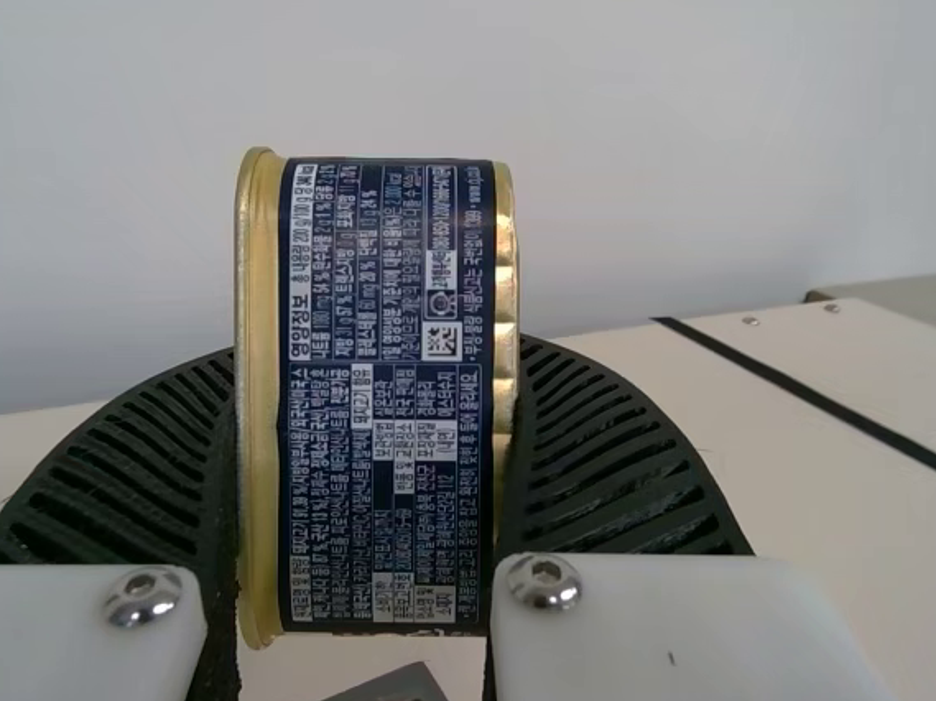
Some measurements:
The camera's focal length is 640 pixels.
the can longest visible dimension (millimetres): 77
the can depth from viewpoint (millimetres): 103
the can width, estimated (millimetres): 45
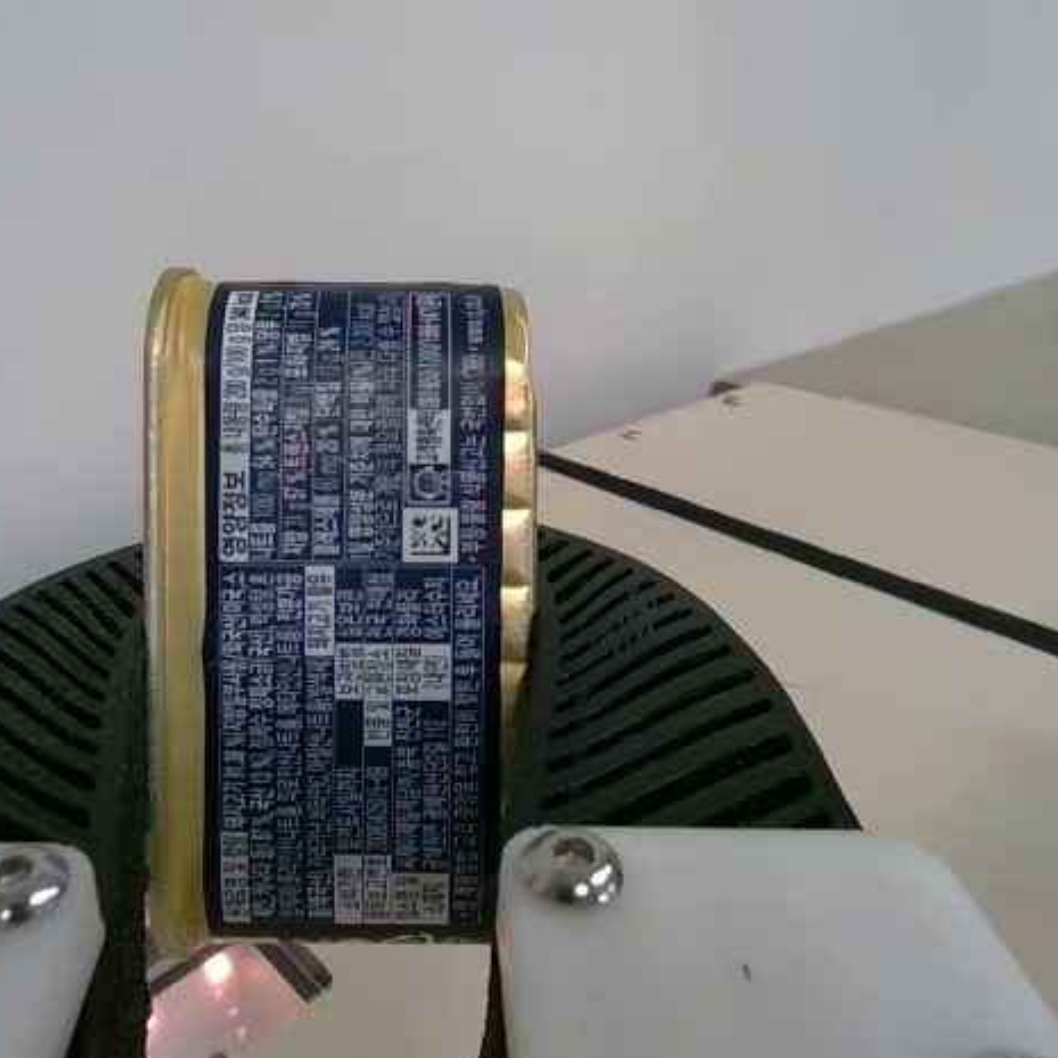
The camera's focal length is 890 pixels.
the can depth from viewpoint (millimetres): 103
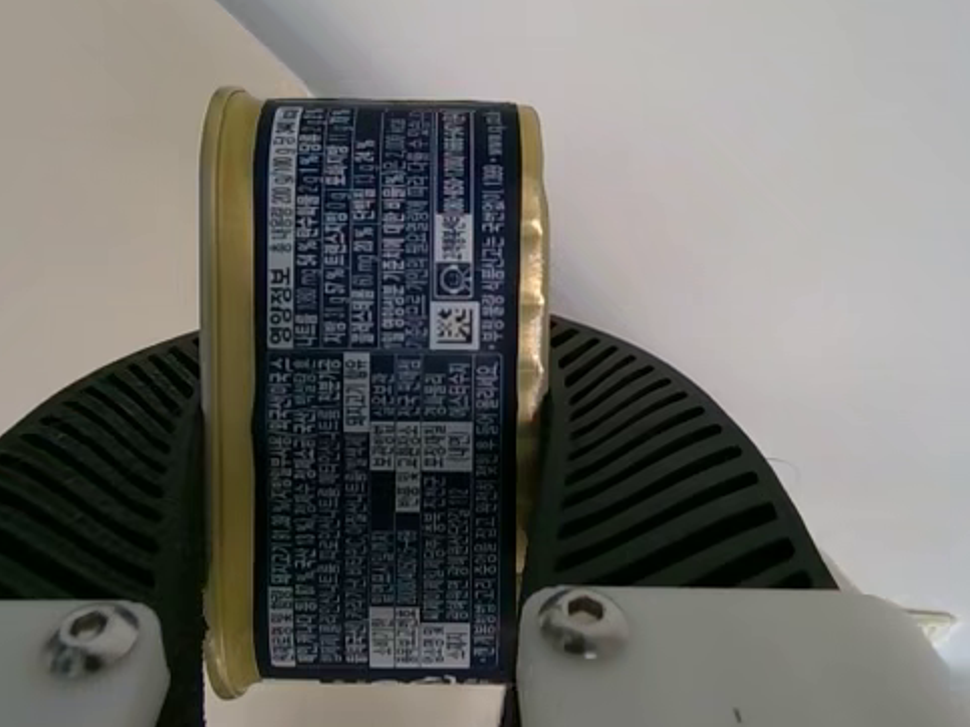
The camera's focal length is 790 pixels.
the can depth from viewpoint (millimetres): 105
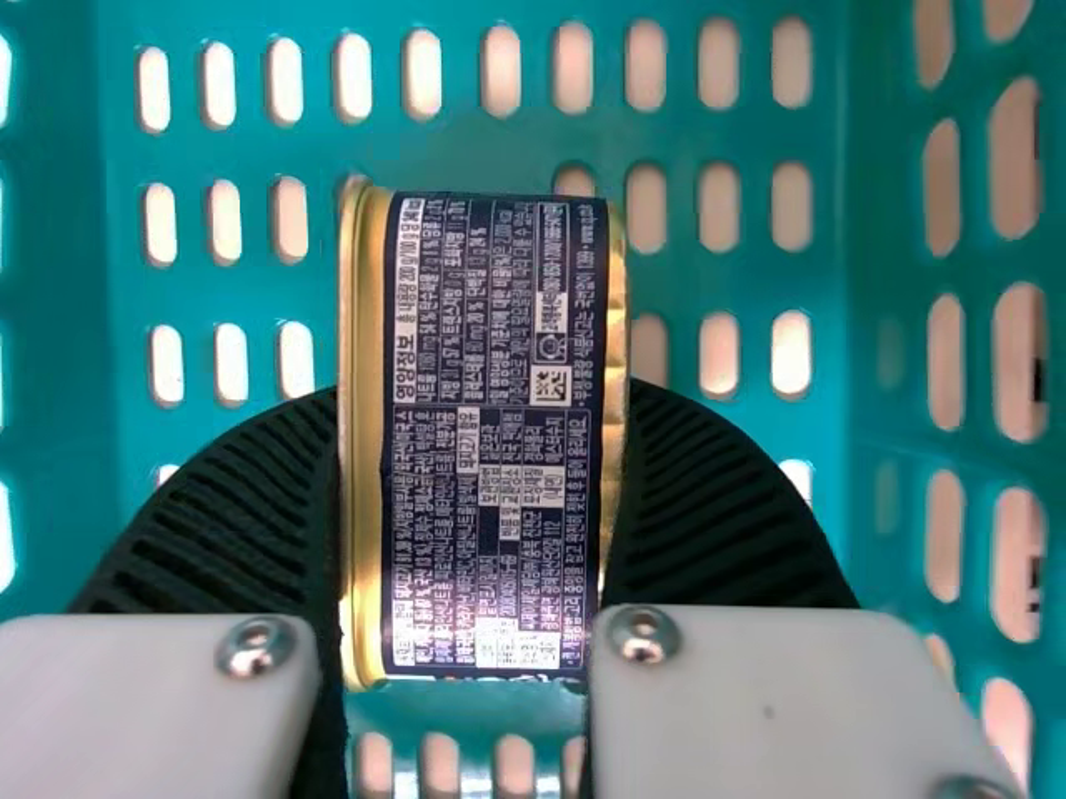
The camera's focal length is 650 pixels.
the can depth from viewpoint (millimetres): 107
